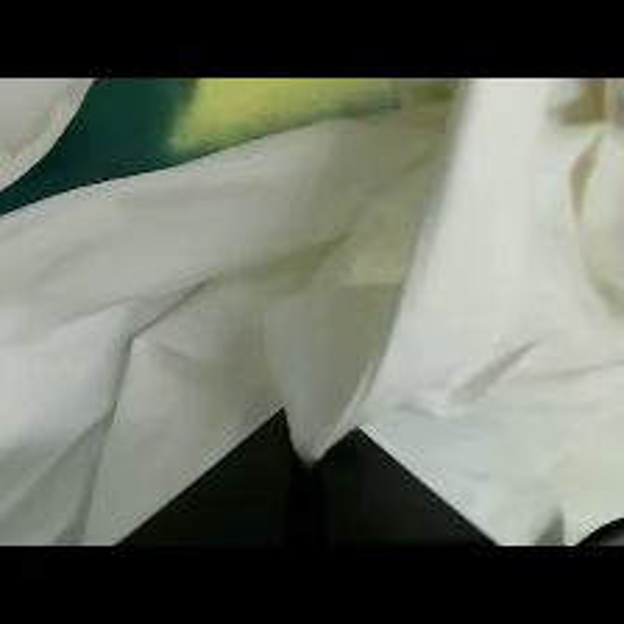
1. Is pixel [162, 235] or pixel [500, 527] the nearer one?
Pixel [162, 235]
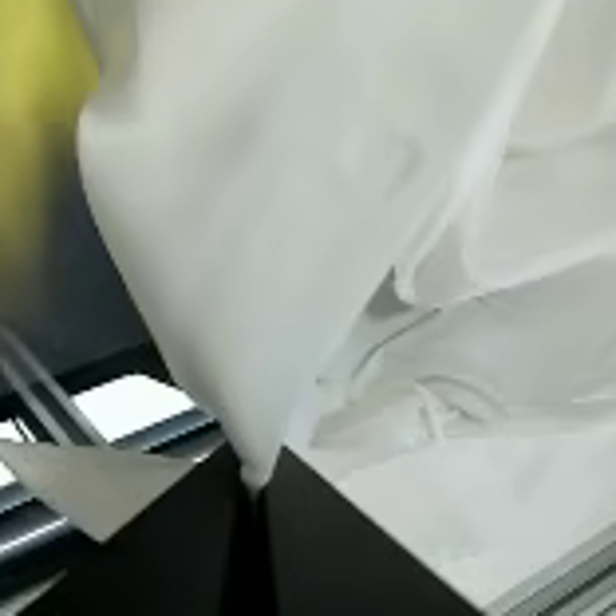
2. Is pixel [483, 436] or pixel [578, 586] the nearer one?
Pixel [483, 436]
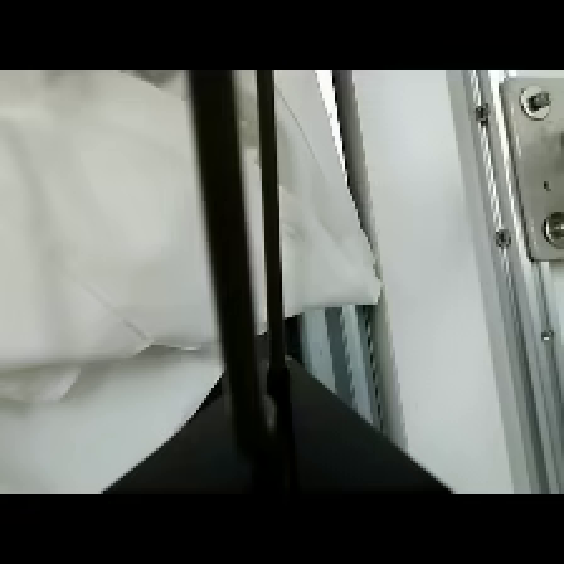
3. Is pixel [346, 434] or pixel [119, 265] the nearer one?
Pixel [346, 434]
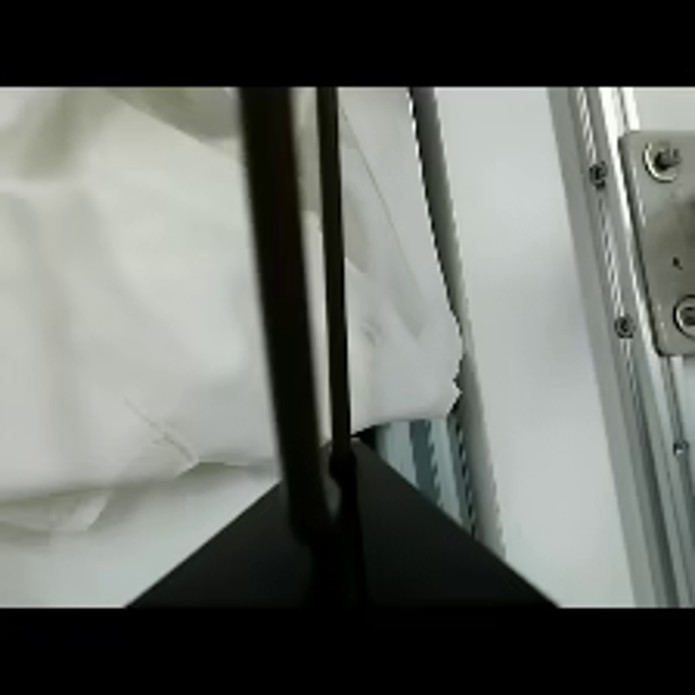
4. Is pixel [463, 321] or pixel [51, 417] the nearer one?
Pixel [51, 417]
